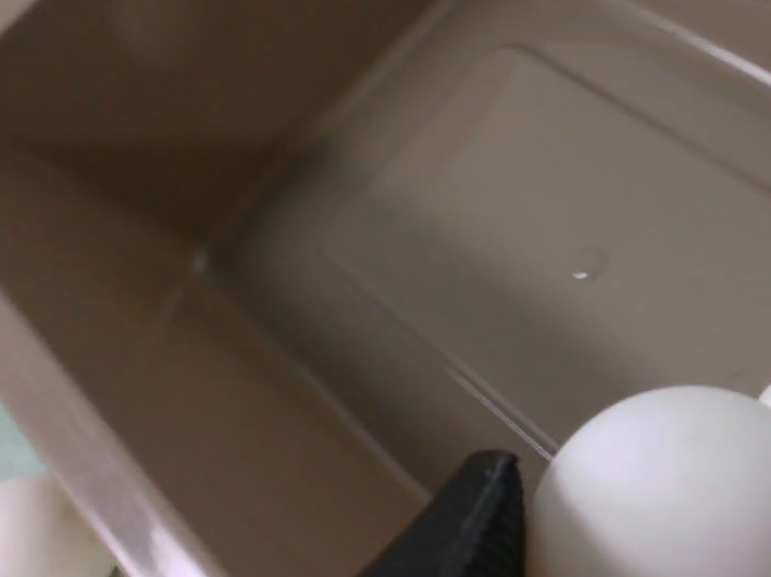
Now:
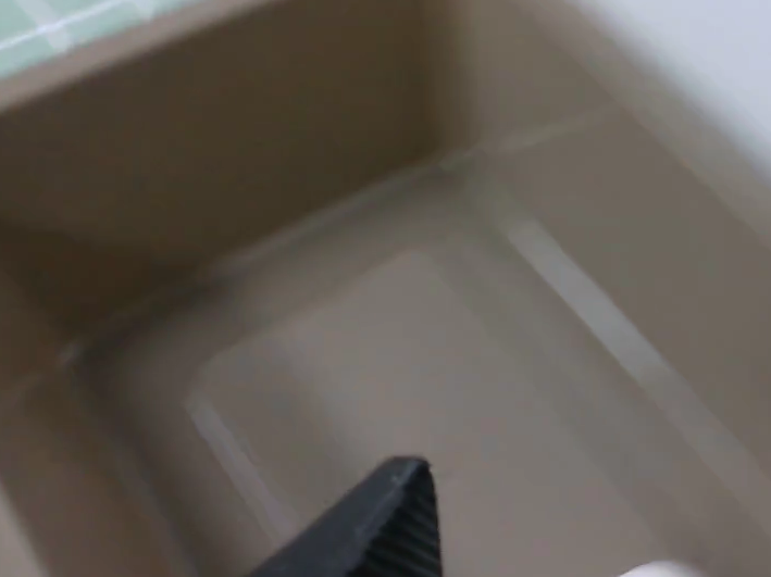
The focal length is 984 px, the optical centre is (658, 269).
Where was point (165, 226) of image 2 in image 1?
[243, 103]
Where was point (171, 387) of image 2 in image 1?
[302, 264]
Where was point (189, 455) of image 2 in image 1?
[336, 326]
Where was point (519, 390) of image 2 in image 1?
[653, 162]
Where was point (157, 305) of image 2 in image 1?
[268, 189]
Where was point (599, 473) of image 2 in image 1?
[767, 225]
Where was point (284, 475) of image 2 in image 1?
[431, 320]
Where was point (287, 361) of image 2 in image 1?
[405, 205]
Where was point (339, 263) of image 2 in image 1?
[431, 88]
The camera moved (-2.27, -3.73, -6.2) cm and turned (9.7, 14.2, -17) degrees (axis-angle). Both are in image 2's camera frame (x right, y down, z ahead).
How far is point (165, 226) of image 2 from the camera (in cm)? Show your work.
Same point in image 1: (243, 103)
Lens distortion: small
With the camera's turn undone = (243, 103) rotated by (-9.7, -14.2, 17) degrees = (-11, 93)
Disparity in x = -11 - 165 = -176 px
Pixels from centre = -11 - 658 = -669 px
Depth = (focal length · move right - pixels from centre · move ahead) / disparity = (984 · (-2.27) - (-669) · (-6.2)) / (-176) = (-2233.68 - 4147.8) / (-176) = -6381.48 / (-176) = 36.3 cm
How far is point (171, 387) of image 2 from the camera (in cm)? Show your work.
Same point in image 1: (302, 264)
Lens distortion: small
With the camera's turn undone = (302, 264) rotated by (-9.7, -14.2, 17) degrees = (-13, 282)
Disparity in x = -13 - 171 = -184 px
Pixels from centre = -13 - 658 = -671 px
Depth = (focal length · move right - pixels from centre · move ahead) / disparity = (984 · (-2.27) - (-671) · (-6.2)) / (-184) = (-2233.68 - 4160.2) / (-184) = -6393.88 / (-184) = 34.7 cm
